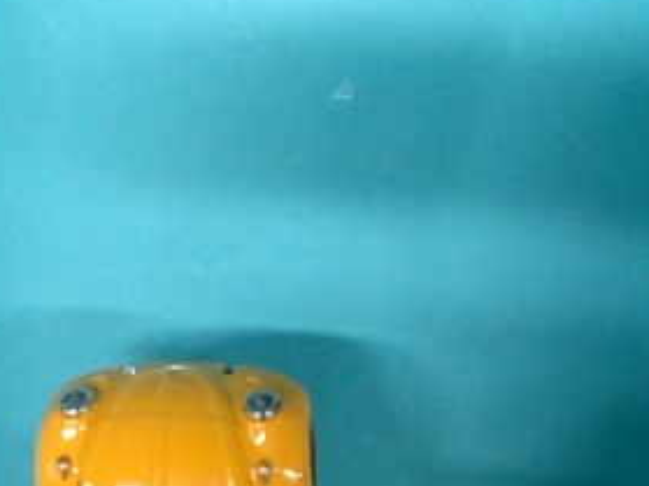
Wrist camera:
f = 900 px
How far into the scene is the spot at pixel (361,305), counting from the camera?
19.1 centimeters

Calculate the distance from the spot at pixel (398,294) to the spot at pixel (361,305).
0.8 centimeters

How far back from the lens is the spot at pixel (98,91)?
18.4 centimeters

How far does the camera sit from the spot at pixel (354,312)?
19.2 centimeters

